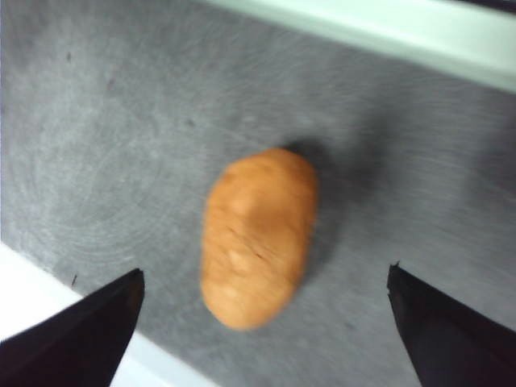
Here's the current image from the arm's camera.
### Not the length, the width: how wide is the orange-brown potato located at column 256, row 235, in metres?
To grasp the orange-brown potato located at column 256, row 235, the gripper must open about 0.051 m.

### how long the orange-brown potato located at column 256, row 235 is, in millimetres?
At full length, the orange-brown potato located at column 256, row 235 measures close to 88 mm.

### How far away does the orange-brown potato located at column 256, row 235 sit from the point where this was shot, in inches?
The orange-brown potato located at column 256, row 235 has a depth from the camera of 6.4 in.

